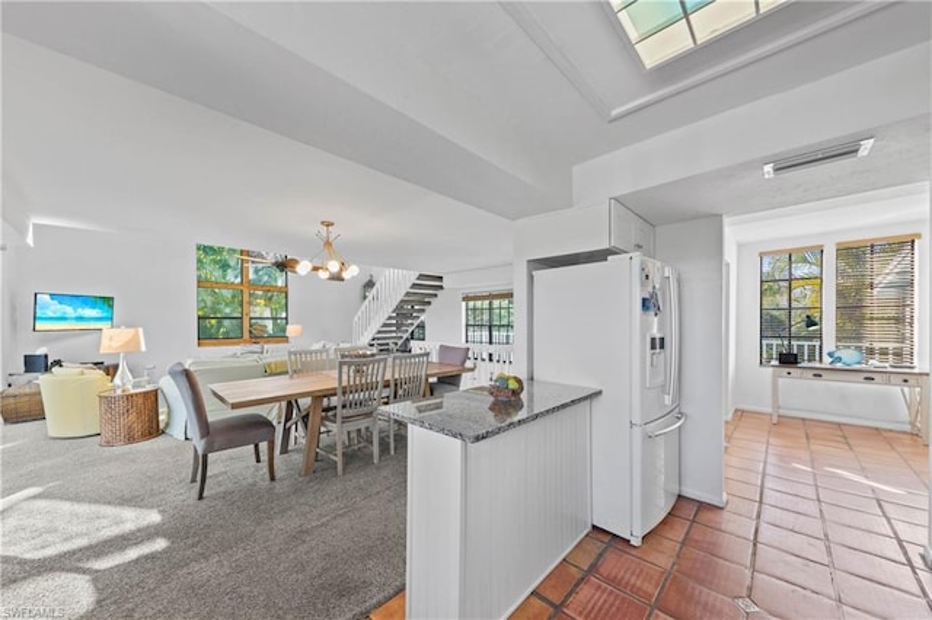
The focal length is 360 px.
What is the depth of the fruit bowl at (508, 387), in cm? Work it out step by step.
Edge pixels: (489, 386), (523, 386)
Real span ≈ 19.4 cm
Span in pixels = 523 - 489 = 34 px
Distance = focal length * real span / span in pixels = 360 * 19.4 / 34 = 205.4 cm
